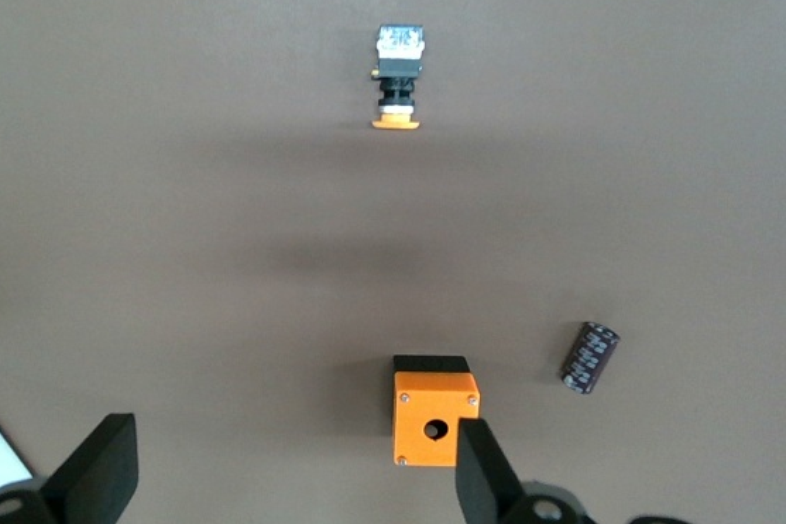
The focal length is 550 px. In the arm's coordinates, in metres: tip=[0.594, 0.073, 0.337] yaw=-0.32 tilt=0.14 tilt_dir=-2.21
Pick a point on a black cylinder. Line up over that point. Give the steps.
Black cylinder: pixel (589, 356)
Where the gripper would land: (338, 204)
Gap right in the picture ≈ 0.229 m
Gap up in the picture ≈ -0.140 m
Picture right, in the arm's axes = (cos(yaw), sin(yaw)) = (cos(-0.32), sin(-0.32)) = (0.949, -0.315)
Picture up, in the arm's axes = (-sin(yaw), cos(yaw)) = (0.315, 0.949)
Move = gap right · picture right + gap up · picture up = 0.229 · (0.949, -0.315) + (-0.140) · (0.315, 0.949) = (0.173, -0.205) m
Target = tip + move = (0.594, 0.073) + (0.173, -0.205) = (0.767, -0.132) m
Length of the move = √(0.173² + (-0.205)²) = 0.268 m
Already lined up (within 0.02 m)? 0.268 ≥ 0.02, so no
